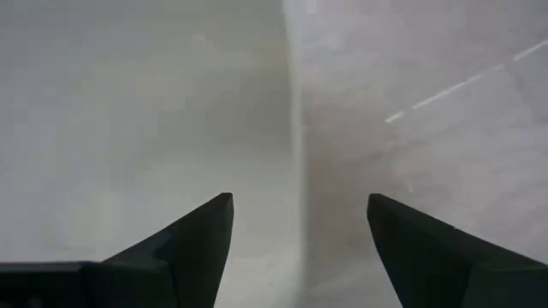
Input: Tell me which of the spot at <99, 232> and the spot at <467, 102> sits nearer to the lens.
Output: the spot at <467, 102>
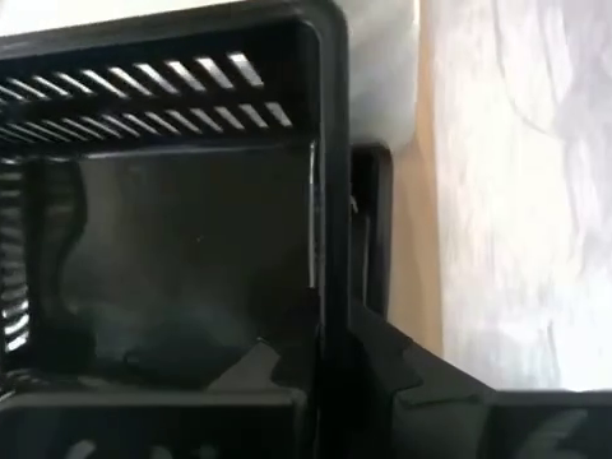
Input: Tell me which of the spot at <42, 372> and the spot at <490, 200> sits nearer to the lens.
Output: the spot at <42, 372>
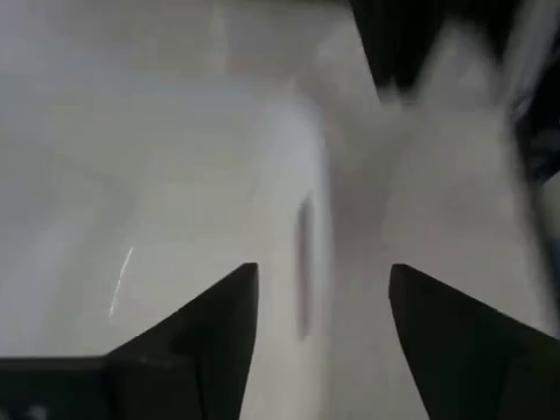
Input: Tell me which of the spot at <88, 113> and the spot at <376, 341> sits nearer to the lens.
Output: the spot at <376, 341>
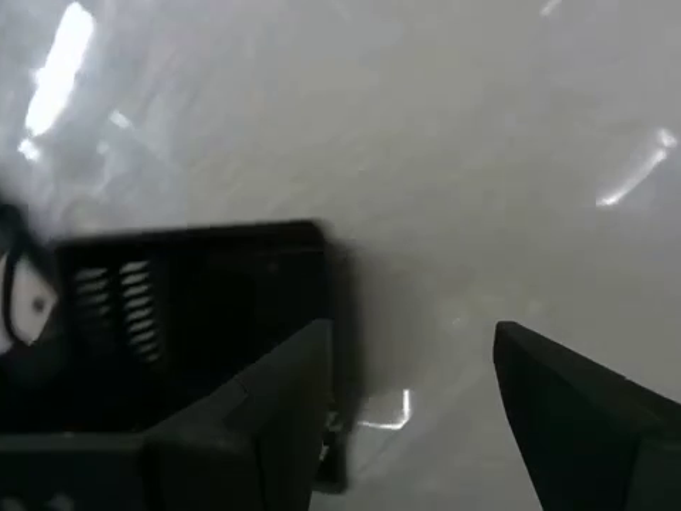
Input: Tell me which of the spot at <402, 257> and the spot at <163, 142> sits nearer to the lens.
Output: the spot at <402, 257>
